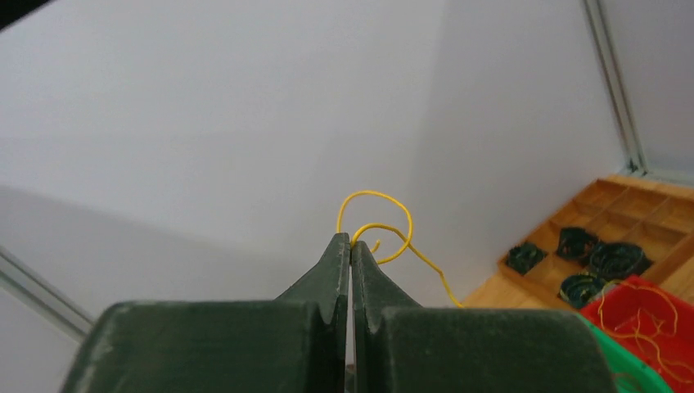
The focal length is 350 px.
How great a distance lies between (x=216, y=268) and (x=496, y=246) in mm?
649

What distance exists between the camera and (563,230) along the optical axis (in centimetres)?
78.8

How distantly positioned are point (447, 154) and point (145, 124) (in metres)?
0.579

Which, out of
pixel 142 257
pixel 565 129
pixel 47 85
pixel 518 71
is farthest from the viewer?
pixel 565 129

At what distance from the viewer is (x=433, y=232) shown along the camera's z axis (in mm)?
806

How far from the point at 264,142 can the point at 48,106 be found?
324mm

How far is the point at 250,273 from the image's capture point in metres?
0.695

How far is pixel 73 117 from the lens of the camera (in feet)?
1.782

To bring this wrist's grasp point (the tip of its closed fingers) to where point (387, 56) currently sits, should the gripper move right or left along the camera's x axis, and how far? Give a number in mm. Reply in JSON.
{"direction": "right", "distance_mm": 66}

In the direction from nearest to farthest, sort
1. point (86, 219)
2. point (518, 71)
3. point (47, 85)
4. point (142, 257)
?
1. point (47, 85)
2. point (86, 219)
3. point (142, 257)
4. point (518, 71)

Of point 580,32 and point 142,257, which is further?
point 580,32

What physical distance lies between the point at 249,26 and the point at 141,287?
500 mm

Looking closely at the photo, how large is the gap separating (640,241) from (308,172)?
0.698 meters

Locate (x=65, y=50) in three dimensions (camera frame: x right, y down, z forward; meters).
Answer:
(-0.428, -0.223, 0.520)

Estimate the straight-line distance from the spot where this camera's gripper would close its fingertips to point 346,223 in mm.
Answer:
584

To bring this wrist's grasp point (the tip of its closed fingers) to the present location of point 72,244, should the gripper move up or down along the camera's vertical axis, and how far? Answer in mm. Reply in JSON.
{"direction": "down", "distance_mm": 56}

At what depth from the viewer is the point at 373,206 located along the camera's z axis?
743 millimetres

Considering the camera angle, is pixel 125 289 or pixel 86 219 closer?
pixel 86 219

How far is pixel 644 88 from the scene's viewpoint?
80.5 cm

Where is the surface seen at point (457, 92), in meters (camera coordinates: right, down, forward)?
(0.219, -0.224, 0.738)

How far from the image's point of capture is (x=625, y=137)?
0.904 meters

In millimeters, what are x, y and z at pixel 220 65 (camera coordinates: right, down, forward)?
(-223, -226, 589)

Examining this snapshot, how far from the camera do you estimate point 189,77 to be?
0.579m

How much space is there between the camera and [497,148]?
80.4cm

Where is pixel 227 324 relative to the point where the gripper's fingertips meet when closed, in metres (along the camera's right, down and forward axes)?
(-0.011, -0.007, -0.116)

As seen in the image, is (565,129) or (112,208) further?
(565,129)

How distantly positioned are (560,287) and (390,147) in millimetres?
461
